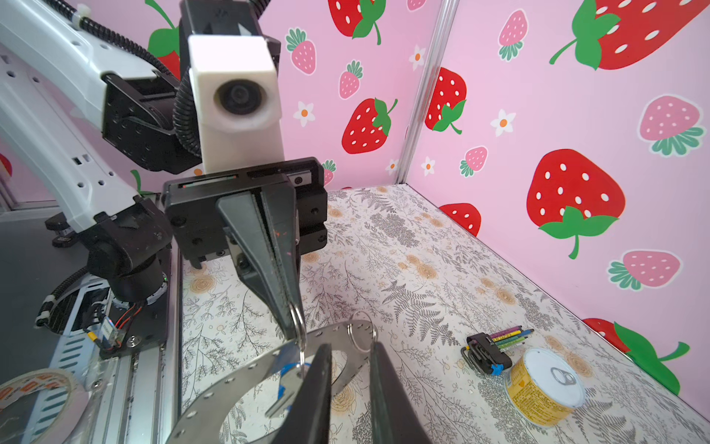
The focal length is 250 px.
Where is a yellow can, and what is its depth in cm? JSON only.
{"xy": [543, 384], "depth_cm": 33.0}
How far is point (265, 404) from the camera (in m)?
0.313
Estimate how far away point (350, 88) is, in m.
0.722
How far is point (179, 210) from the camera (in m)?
0.140
